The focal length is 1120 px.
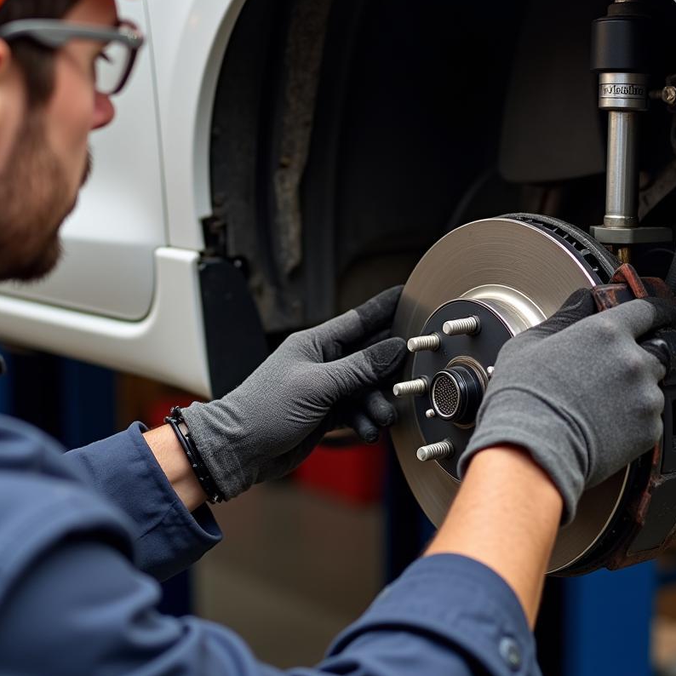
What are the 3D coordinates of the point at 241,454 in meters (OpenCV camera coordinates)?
(-0.09, 0.11, 1.01)

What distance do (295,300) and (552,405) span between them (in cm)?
56

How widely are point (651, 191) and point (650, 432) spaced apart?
0.30 meters

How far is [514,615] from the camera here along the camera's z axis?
63cm

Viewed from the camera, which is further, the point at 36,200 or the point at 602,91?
the point at 602,91

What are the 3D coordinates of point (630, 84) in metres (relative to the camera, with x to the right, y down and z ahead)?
(0.22, -0.19, 0.85)

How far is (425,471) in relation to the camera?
0.98 metres

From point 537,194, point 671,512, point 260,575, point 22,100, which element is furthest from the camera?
point 260,575

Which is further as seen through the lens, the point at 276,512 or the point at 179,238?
the point at 276,512

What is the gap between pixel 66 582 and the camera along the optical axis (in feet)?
1.74

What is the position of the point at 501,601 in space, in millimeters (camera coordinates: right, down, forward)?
(91, 148, 620)

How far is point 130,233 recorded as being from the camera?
126 centimetres

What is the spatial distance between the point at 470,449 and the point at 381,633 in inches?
5.3

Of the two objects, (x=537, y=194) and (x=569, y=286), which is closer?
(x=569, y=286)

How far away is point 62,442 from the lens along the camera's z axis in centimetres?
211

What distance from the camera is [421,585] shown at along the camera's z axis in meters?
0.63

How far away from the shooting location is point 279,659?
10.5 ft

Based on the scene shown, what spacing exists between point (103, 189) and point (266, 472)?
0.44 metres

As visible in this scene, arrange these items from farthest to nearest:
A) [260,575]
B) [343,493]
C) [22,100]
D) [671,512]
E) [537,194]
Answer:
1. [343,493]
2. [260,575]
3. [537,194]
4. [671,512]
5. [22,100]

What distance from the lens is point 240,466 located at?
102cm

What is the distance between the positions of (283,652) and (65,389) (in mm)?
1498

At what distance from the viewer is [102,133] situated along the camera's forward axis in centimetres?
128

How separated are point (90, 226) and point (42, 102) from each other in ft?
2.18
